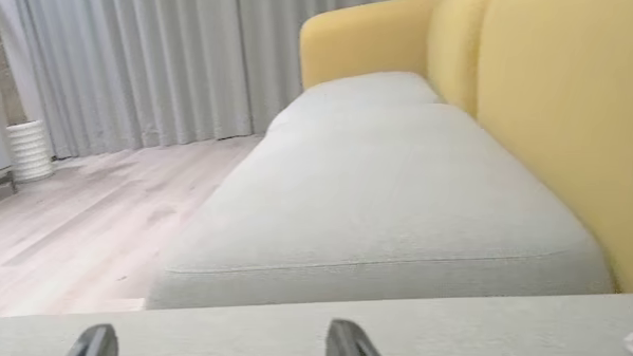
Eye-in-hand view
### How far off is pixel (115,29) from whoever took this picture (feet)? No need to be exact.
13

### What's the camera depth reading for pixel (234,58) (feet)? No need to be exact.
13

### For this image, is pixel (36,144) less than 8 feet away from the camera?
No

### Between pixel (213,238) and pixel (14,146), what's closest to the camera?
pixel (213,238)

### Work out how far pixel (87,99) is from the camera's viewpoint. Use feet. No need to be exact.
13

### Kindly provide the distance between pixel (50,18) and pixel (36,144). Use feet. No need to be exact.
4

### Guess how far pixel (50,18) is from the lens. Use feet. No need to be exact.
13

